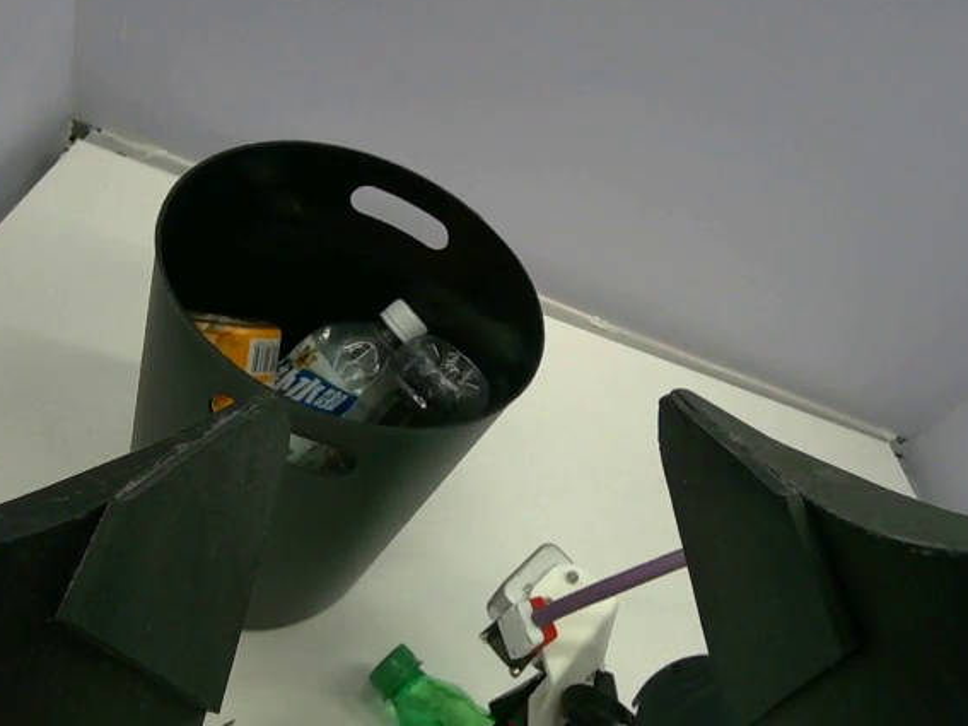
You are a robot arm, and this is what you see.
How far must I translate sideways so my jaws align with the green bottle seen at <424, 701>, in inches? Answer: Left: 1.6in.
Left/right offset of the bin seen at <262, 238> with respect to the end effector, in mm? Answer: Left: 134mm.
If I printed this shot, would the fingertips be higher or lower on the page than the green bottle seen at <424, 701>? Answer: Higher.
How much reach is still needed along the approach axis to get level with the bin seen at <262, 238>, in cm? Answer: Approximately 20.6cm.
